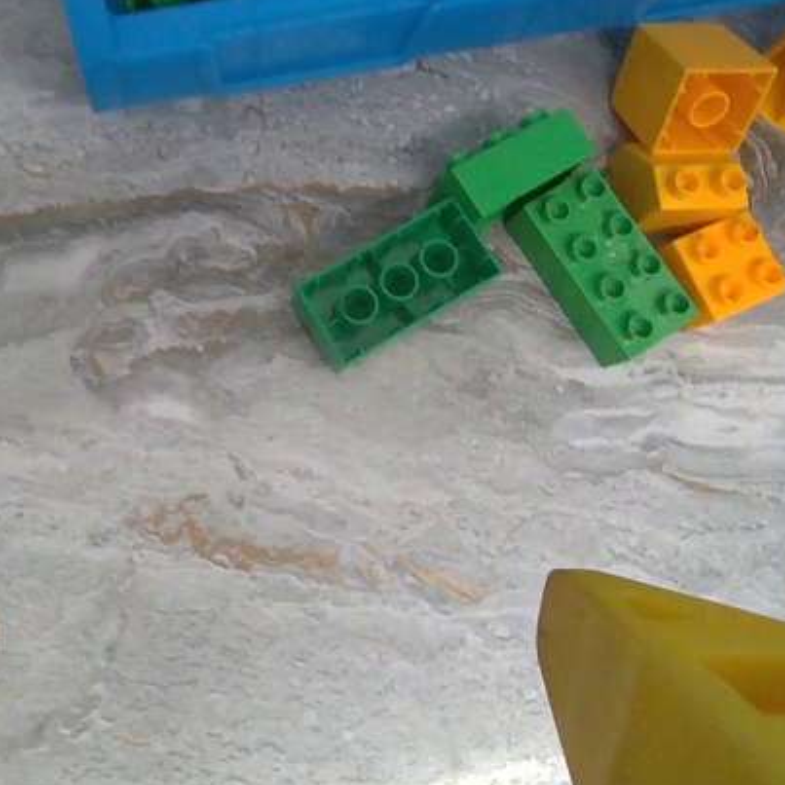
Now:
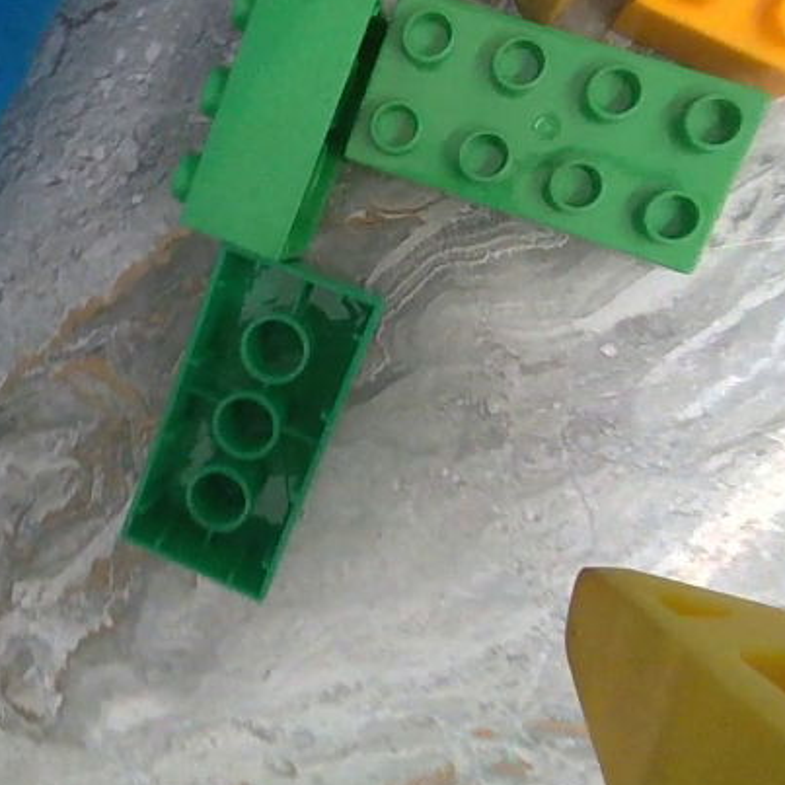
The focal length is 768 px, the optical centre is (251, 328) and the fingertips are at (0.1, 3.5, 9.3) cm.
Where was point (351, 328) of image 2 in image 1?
[482, 273]
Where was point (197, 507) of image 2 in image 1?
[346, 301]
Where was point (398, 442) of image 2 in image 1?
[435, 363]
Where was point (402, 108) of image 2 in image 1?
[564, 205]
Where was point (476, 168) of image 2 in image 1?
[578, 250]
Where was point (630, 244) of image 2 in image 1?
[616, 330]
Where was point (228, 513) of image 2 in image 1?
[358, 315]
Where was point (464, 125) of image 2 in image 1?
[583, 232]
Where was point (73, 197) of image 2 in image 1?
[361, 134]
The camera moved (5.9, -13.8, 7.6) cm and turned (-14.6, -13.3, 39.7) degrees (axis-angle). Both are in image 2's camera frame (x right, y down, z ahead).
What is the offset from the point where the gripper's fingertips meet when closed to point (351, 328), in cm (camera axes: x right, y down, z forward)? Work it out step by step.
Same point in image 1: (482, 273)
Lens distortion: small
Corrected for the turn = (482, 273) rotated by (14.6, 13.3, -39.7) degrees = (527, -163)
Disparity in y = -163 - 328 = -491 px
Pixels from centre = -163 - 328 = -491 px
Depth = (focal length * move down - pixels from centre * move ahead) / disparity = (768 * (-13.8) - (-491) * 7.6) / (-491) = (-10598.4 - (-3731.6)) / (-491) = -6866.8 / (-491) = 14.0 cm
Right of the camera = (x - centre x) * depth / focal length = (351 - 251) * 14.0 / 768 = 1.8 cm
Down from the camera = (y - centre y) * depth / focal length = (328 - 328) * 14.0 / 768 = 0.0 cm
Offset = (right, down, depth) - fingertips = (1.8, 0.0, 14.0) - (0.1, 3.5, 9.3) = (1.7, -3.5, 4.7) cm
Would closing now pinch that exact spot? no
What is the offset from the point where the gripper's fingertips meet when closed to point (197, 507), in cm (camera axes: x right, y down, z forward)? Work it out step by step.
Same point in image 1: (346, 301)
Lens distortion: small
Corrected for the turn = (346, 301) rotated by (14.6, 13.3, -39.7) degrees = (417, -18)
Disparity in y = -18 - 507 = -525 px
Pixels from centre = -18 - 328 = -346 px
Depth = (focal length * move down - pixels from centre * move ahead) / disparity = (768 * (-13.8) - (-346) * 7.6) / (-525) = (-10598.4 - (-2629.6)) / (-525) = -7968.8 / (-525) = 15.2 cm
Right of the camera = (x - centre x) * depth / focal length = (197 - 251) * 15.2 / 768 = -1.1 cm
Down from the camera = (y - centre y) * depth / focal length = (507 - 328) * 15.2 / 768 = 3.5 cm
Offset = (right, down, depth) - fingertips = (-1.1, 3.5, 15.2) - (0.1, 3.5, 9.3) = (-1.2, 0.0, 5.9) cm
Would closing now pinch that exact spot? no
